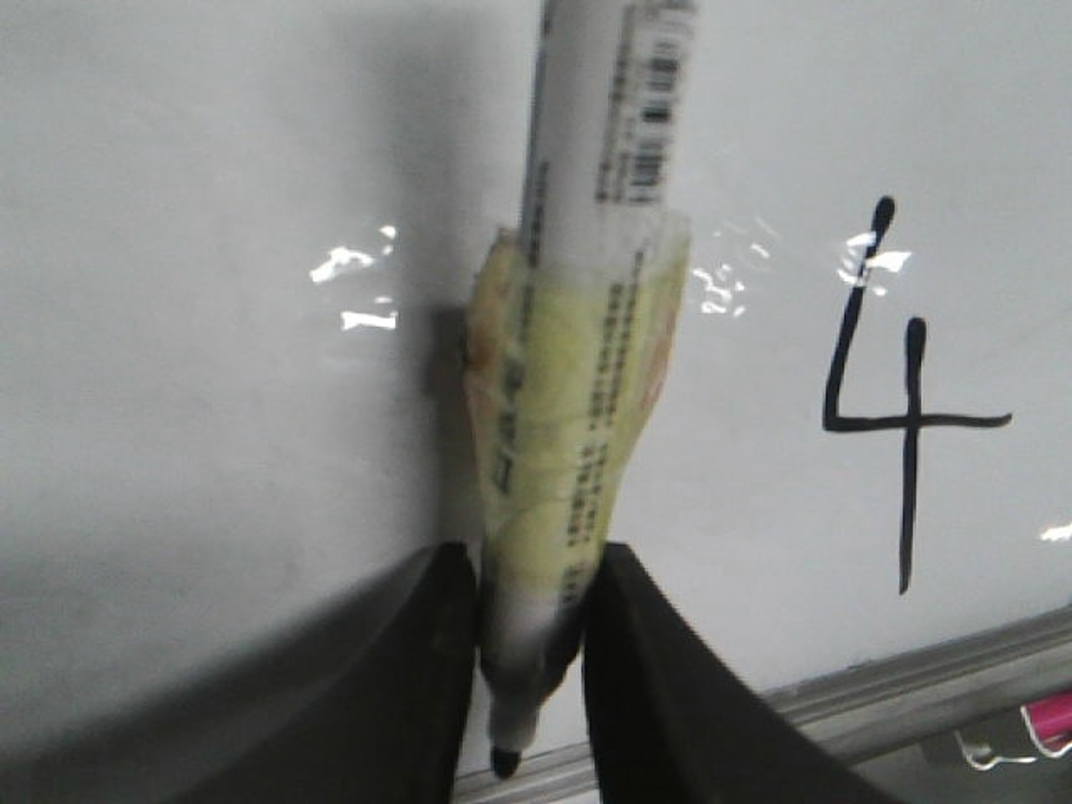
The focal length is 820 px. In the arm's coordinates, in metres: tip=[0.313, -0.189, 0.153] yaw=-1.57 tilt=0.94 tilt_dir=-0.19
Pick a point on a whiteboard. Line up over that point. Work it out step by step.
Whiteboard: at (255, 205)
Spot straight below the gripper: (533, 603)
Offset right in the image ≈ -0.046 m
Offset up in the image ≈ 0.041 m
Image right, in the arm's axes = (cos(yaw), sin(yaw)) = (cos(-1.57), sin(-1.57)) = (0.001, -1.000)
Image up, in the arm's axes = (-sin(yaw), cos(yaw)) = (1.000, 0.001)
Move = offset right × image right + offset up × image up = -0.046 × (0.001, -1.000) + 0.041 × (1.000, 0.001) = (0.041, 0.046) m
Goal = tip + move = (0.313, -0.189) + (0.041, 0.046) = (0.354, -0.143) m
Distance to move = √(0.041² + 0.046²) = 0.062 m
Lined up before the move (within 0.02 m)? 0.062 ≥ 0.02, so no
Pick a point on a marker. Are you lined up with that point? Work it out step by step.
Marker: at (575, 305)
Spot straight below the gripper: (533, 603)
Offset right in the image ≈ -0.009 m (measured parallel to the ground, though from here the point appears right of the landing spot)
Offset up in the image ≈ 0.021 m
Image right, in the arm's axes = (cos(yaw), sin(yaw)) = (cos(-1.57), sin(-1.57)) = (0.001, -1.000)
Image up, in the arm's axes = (-sin(yaw), cos(yaw)) = (1.000, 0.001)
Move = offset right × image right + offset up × image up = -0.009 × (0.001, -1.000) + 0.021 × (1.000, 0.001) = (0.021, 0.009) m
Goal = tip + move = (0.313, -0.189) + (0.021, 0.009) = (0.334, -0.180) m
Distance to move = √(0.021² + 0.009²) = 0.023 m
Lined up (within 0.02 m)? 0.023 ≥ 0.02, so no
